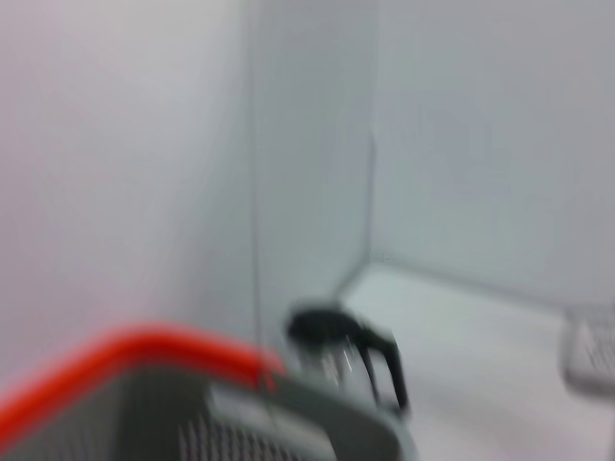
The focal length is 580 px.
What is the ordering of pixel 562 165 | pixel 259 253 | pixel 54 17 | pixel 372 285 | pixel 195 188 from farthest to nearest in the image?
pixel 372 285 > pixel 562 165 > pixel 259 253 > pixel 195 188 > pixel 54 17

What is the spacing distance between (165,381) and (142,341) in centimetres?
3.9

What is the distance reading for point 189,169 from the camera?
503mm

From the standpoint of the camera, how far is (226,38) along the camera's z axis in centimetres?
51.5

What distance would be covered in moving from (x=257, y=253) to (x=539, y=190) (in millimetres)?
448

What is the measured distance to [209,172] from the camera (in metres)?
0.53

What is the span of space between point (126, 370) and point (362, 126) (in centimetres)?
51.3

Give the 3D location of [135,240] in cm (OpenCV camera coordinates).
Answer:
(-13.1, 0.5, 46.4)

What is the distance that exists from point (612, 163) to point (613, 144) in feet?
0.09

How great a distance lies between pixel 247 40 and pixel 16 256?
0.940ft

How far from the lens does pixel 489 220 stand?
886mm

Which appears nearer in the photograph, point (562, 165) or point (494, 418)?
point (494, 418)

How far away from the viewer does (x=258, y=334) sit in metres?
0.67

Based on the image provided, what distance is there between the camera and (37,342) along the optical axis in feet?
1.33

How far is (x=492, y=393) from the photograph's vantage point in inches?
28.07

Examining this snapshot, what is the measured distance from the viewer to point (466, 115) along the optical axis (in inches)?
33.45

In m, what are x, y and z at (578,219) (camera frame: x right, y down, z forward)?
(0.389, -0.021, 0.829)

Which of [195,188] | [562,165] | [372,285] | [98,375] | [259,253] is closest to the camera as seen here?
[98,375]

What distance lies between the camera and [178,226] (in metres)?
0.51

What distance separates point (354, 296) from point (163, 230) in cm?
47.7

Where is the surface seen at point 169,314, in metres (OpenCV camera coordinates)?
(-0.116, 0.071, 0.520)

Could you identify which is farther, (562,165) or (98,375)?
(562,165)

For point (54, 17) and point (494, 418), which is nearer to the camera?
point (54, 17)
